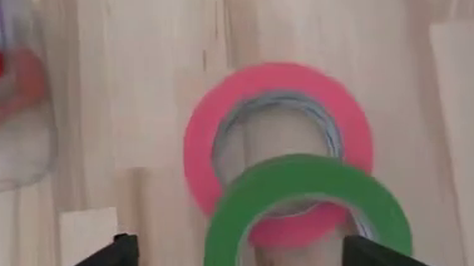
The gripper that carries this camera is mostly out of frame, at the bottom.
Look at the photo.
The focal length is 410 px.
remaining stroke from the fingertips to the pink tape at (281,231) (centimeters):
13.1
the pink tape at (281,231) left/right from fingers (centimeters; count right as positive):
3.5
